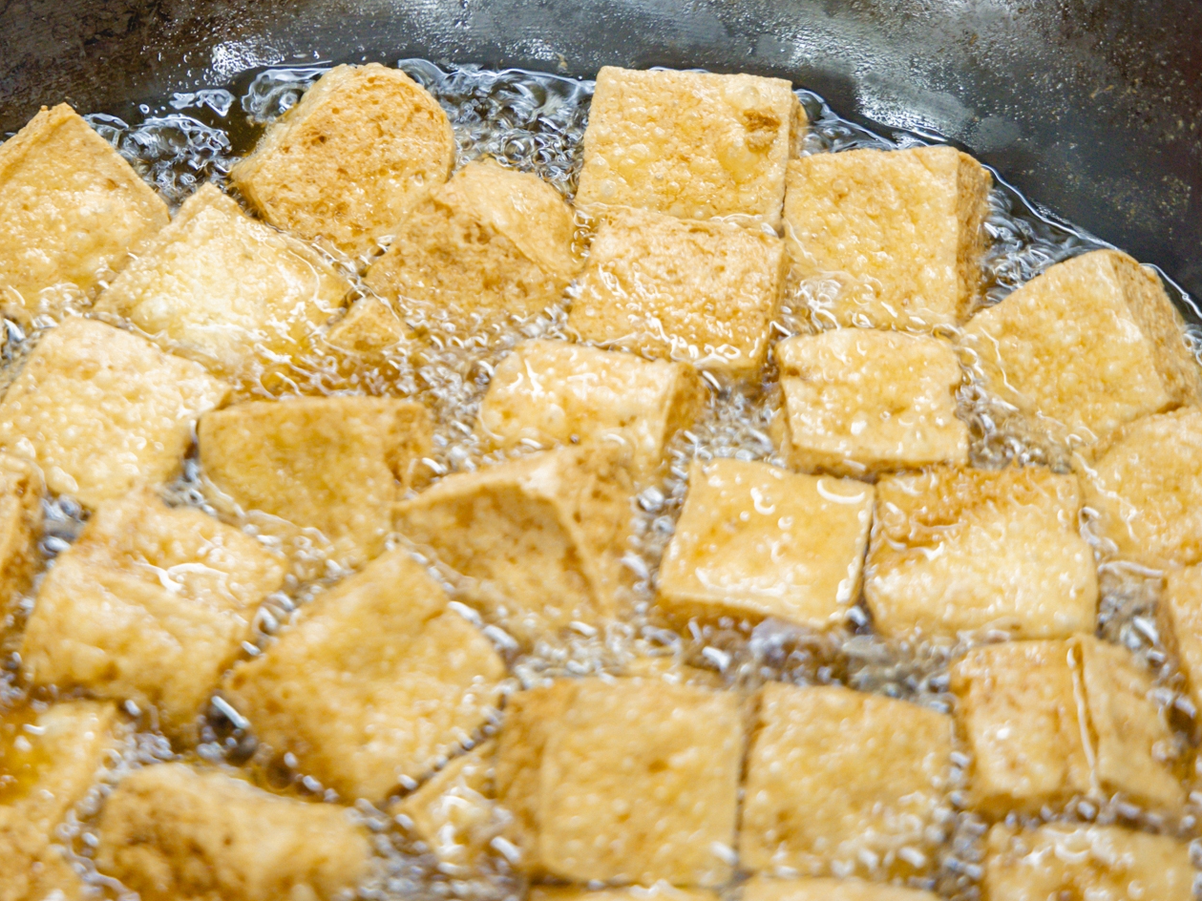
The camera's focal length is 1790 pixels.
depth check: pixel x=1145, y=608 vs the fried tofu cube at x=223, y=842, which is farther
pixel x=1145, y=608

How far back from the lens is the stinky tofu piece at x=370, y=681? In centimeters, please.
36.2 cm

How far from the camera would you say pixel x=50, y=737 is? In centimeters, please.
36.2 cm

